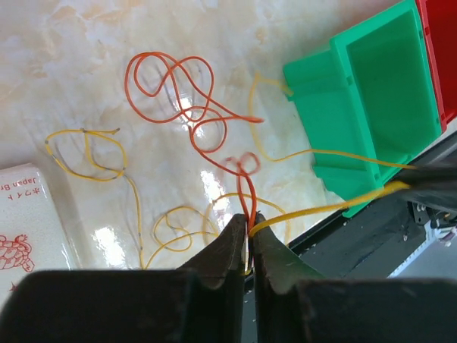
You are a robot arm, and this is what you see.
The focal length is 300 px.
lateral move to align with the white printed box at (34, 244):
Left by 12.9 centimetres
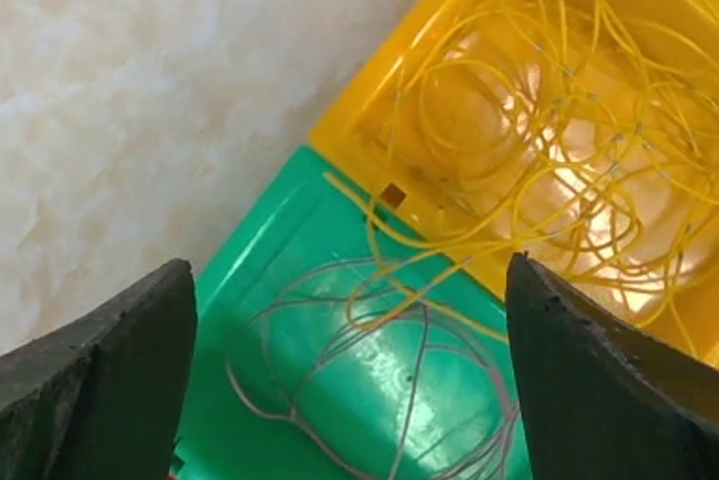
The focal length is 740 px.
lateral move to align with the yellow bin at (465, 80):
Right by 4.4 centimetres
